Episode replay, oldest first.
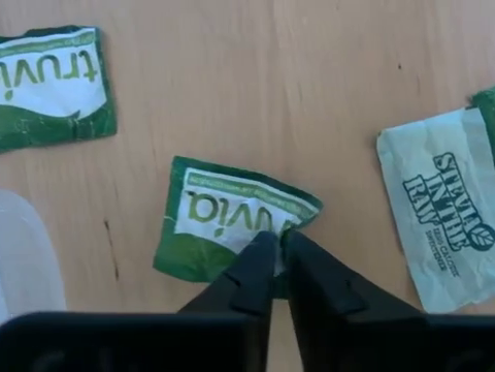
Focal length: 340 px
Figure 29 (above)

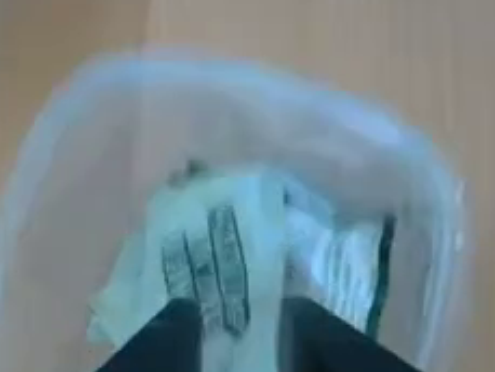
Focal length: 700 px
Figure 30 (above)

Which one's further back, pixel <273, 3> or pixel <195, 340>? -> Pixel <273, 3>
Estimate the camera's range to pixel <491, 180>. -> About 17.4 centimetres
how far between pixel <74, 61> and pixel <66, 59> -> About 0.3 centimetres
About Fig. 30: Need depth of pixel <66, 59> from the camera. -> About 20.1 centimetres
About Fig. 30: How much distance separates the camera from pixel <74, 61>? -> About 20.0 centimetres
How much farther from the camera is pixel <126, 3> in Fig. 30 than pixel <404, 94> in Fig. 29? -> 9.7 centimetres
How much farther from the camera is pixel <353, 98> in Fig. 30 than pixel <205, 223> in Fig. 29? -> 7.5 centimetres
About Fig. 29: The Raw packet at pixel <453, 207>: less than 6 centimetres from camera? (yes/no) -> No
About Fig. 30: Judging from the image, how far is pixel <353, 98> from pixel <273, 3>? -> About 3.5 centimetres
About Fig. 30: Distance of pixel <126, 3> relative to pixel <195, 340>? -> About 13.7 centimetres
